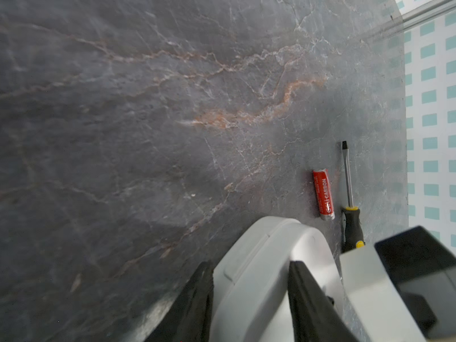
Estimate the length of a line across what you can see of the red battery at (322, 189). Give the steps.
Real size ≈ 5.0 cm
Endpoints: (319, 169), (328, 220)
Apparent size = sqrt((328 - 319)^2 + (220 - 169)^2) = 52 px
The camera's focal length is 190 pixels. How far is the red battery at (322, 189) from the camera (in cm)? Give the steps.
Depth = focal length * real size / apparent size = 190 * 5.0 / 52 = 18.3 cm
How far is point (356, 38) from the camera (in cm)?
27.4
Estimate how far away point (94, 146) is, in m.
0.077
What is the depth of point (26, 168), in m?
0.065
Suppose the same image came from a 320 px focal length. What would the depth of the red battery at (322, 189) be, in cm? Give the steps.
Depth = focal length * real size / apparent size = 320 * 5.0 / 52 = 30.8 cm
